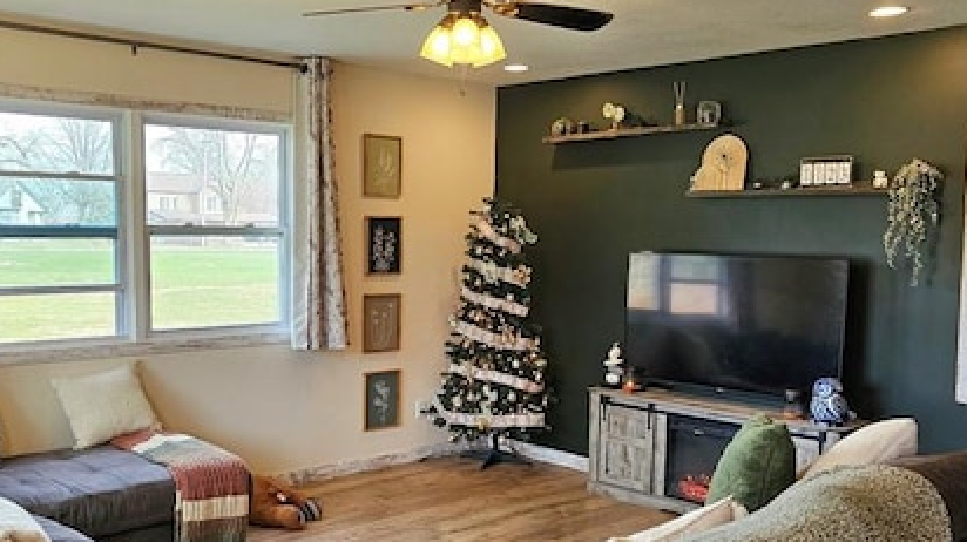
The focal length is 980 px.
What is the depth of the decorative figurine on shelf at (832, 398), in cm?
475.8
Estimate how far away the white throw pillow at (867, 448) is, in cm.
306.2
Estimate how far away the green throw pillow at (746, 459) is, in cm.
286.1
